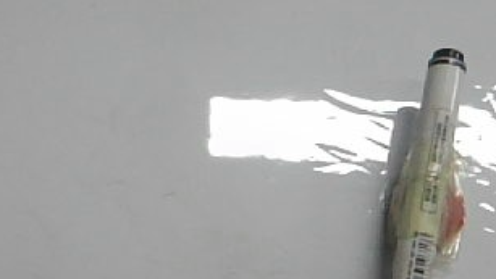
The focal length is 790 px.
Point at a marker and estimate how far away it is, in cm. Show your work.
Position in the image: (414, 212)
Endpoints: (390, 211), (441, 219)
Apparent size = sqrt((441 - 390)^2 + (219 - 211)^2) = 52 px
Actual size: about 2.1 cm
Depth = focal length * actual size / apparent size = 790 * 2.1 / 52 = 31.9 cm
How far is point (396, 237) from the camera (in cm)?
32.8
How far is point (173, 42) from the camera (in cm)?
36.3
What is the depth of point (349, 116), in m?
0.357
